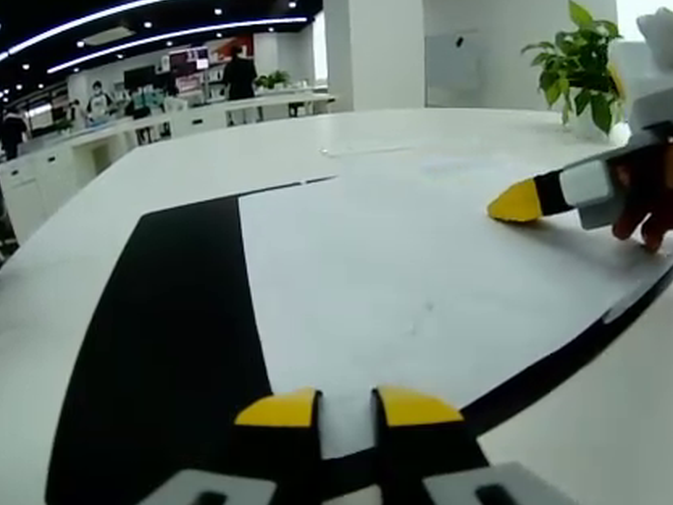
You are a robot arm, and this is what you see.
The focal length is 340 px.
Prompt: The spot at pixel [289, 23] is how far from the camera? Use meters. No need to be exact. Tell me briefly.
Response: About 5.6 m from the camera.

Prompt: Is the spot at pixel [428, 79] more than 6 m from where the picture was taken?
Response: no

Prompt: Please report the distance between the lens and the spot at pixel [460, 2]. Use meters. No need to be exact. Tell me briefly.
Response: 2.7 m.

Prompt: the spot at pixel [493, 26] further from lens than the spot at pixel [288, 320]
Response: yes

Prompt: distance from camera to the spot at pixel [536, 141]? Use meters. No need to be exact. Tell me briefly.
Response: 0.6 m from the camera.

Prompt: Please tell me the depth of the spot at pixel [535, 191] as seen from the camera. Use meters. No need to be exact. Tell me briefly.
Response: Looks like 0.2 m.

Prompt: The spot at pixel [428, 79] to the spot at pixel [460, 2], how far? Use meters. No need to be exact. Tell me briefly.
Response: 1.0 m or so.

